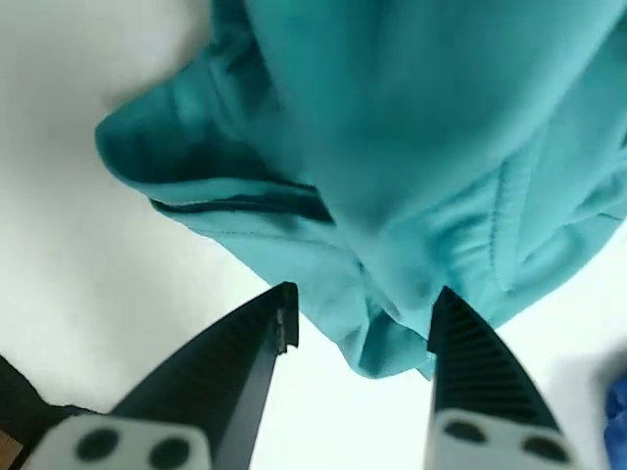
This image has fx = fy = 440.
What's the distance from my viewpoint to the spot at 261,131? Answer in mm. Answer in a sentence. The distance from the camera to the spot at 261,131 is 150 millimetres.
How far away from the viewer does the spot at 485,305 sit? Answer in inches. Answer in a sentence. Measured from the camera, the spot at 485,305 is 6.5 inches away.
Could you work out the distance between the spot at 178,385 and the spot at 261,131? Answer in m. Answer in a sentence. The segment joining the spot at 178,385 and the spot at 261,131 has a length of 0.089 metres.
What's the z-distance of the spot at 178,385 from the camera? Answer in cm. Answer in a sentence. The spot at 178,385 sits 8.9 centimetres from the camera.
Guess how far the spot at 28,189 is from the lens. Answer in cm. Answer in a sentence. The camera is separated from the spot at 28,189 by 16.7 centimetres.
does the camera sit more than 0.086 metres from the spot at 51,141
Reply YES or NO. YES
